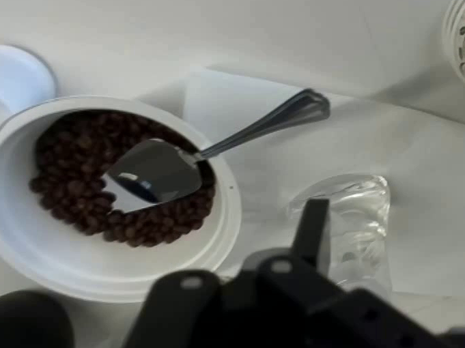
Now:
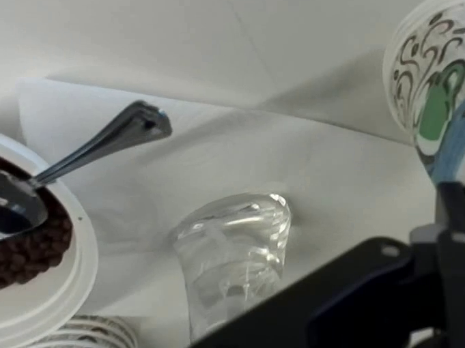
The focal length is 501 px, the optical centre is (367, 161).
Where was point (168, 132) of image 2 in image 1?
[327, 113]
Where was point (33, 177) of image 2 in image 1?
[199, 151]
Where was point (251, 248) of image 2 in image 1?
[362, 221]
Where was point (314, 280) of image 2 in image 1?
on the gripper
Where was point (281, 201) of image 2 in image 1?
[382, 181]
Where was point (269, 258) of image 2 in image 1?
[379, 230]
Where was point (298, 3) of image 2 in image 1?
[415, 6]
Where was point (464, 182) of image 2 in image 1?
moved
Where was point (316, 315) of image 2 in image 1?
on the gripper
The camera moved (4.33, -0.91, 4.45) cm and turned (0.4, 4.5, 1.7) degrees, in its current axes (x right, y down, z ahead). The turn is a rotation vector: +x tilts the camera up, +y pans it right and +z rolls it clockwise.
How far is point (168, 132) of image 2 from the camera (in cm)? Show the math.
In image 1: (327, 113)
Lens distortion: small
Corrected for the turn = (327, 113) rotated by (-0.4, -4.5, -1.7) degrees = (286, 118)
Parallax in x = 286 - 168 = 118 px
Pixels from centre = 286 - 367 = -81 px
Depth = (focal length × move right - pixels from centre × move ahead) / parallax = (501 × 4.33 - (-81) × 4.45) / 118 = (2169.33 - (-360.45)) / 118 = 2529.78 / 118 = 21.4 cm
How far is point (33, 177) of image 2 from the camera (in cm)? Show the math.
In image 1: (199, 151)
Lens distortion: small
Corrected for the turn = (199, 151) rotated by (-0.4, -4.5, -1.7) degrees = (154, 160)
Parallax in x = 154 - 33 = 121 px
Pixels from centre = 154 - 367 = -213 px
Depth = (focal length × move right - pixels from centre × move ahead) / parallax = (501 × 4.33 - (-213) × 4.45) / 121 = (2169.33 - (-947.85)) / 121 = 3117.18 / 121 = 25.8 cm
